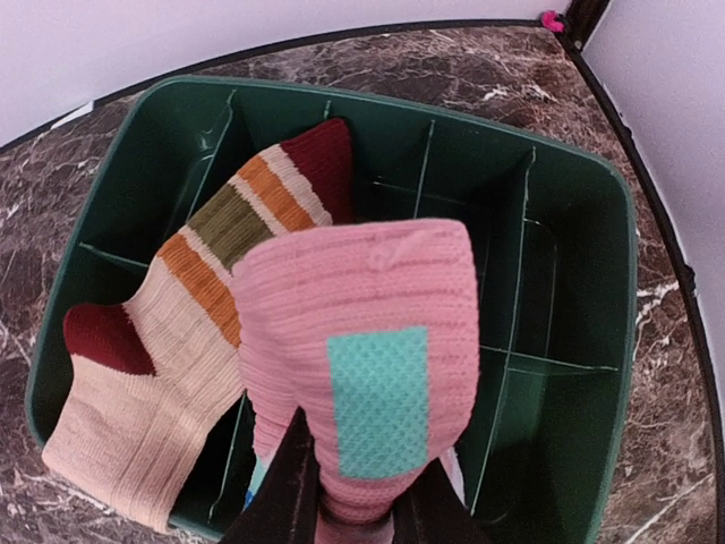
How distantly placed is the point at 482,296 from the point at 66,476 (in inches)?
10.63

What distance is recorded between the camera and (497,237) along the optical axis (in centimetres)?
23.8

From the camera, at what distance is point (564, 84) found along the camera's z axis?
305 mm

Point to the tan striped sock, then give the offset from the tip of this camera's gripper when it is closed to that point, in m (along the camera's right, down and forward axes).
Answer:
(126,421), offset (-0.112, 0.043, 0.080)

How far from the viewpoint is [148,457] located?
156 millimetres

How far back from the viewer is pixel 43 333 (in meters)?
0.165

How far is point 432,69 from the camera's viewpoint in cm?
30.8

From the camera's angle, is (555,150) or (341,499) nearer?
(341,499)

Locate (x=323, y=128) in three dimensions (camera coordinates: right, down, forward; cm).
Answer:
(-1.5, -7.8, 20.1)

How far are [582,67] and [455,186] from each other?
0.893 feet

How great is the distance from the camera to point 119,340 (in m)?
0.165

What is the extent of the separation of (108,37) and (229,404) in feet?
1.118

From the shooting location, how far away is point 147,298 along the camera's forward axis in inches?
7.12

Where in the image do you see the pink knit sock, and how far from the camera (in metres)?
[363, 307], 0.058 metres

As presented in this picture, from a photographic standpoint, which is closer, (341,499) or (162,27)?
(341,499)

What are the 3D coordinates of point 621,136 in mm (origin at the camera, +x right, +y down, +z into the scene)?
(270, -136, 307)

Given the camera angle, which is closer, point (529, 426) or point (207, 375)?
point (207, 375)

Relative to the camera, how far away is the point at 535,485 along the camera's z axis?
19.9cm

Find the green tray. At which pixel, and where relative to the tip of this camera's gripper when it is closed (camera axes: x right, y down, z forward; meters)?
(397, 105), offset (0.023, -0.120, 0.115)

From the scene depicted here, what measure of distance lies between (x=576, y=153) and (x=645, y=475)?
0.801 feet
